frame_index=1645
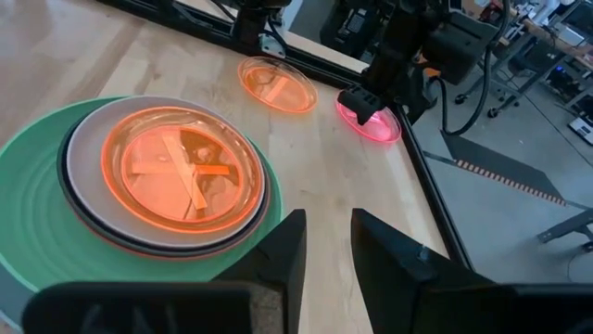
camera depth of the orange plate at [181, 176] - 12.0 inches
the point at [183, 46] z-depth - 20.4 inches
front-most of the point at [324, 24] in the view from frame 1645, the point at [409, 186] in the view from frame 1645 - the point at [409, 186] in the view from frame 1645
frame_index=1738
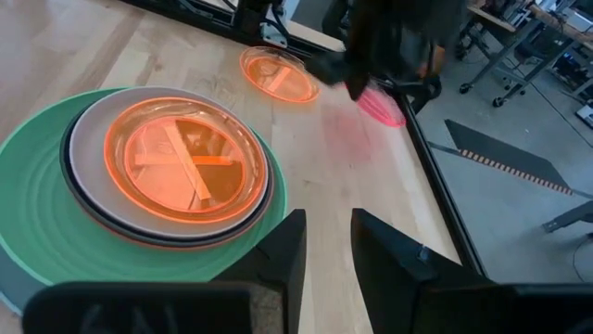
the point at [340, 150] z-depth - 19.4 inches
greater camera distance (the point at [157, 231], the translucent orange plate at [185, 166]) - the translucent orange plate at [185, 166]
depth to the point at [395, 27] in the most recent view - 12.8 inches
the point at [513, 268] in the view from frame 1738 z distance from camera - 75.0 inches
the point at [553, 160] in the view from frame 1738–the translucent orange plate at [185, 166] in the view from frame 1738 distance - 165.0 inches
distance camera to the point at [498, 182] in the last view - 98.7 inches
